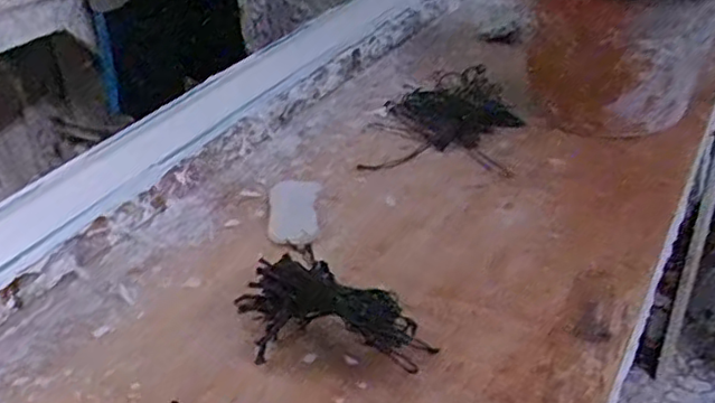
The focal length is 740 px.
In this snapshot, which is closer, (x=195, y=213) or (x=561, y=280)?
(x=561, y=280)

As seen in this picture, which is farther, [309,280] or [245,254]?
[245,254]

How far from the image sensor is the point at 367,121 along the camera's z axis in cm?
96.8

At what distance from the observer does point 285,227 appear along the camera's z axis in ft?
2.48

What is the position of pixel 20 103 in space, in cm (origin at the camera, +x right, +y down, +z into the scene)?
(-108.2, -31.5, 238.3)

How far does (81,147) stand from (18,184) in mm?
241

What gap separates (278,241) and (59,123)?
1952 mm

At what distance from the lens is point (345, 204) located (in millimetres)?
780

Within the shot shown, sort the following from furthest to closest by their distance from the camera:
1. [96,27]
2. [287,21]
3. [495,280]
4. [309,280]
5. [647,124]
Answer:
[287,21], [96,27], [647,124], [495,280], [309,280]

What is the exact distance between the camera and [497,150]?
0.91m

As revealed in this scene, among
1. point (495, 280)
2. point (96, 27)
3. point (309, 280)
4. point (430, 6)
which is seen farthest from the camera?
point (96, 27)

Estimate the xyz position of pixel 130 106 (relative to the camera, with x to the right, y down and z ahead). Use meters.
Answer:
(-0.548, -0.228, 1.790)

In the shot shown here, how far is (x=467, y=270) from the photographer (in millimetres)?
717

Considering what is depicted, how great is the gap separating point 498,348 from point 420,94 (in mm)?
473

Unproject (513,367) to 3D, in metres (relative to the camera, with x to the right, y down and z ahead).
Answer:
(0.124, 0.132, 0.590)

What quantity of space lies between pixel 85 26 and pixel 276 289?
1.27 m

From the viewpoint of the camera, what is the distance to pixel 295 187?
81.5 cm

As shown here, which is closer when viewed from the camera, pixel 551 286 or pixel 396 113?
pixel 551 286

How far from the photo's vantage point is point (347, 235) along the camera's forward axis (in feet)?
2.40

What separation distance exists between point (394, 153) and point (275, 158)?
0.467 ft

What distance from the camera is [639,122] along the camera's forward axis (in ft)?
2.97

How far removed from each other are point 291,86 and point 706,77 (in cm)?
61.6

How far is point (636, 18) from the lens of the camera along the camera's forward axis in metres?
0.88
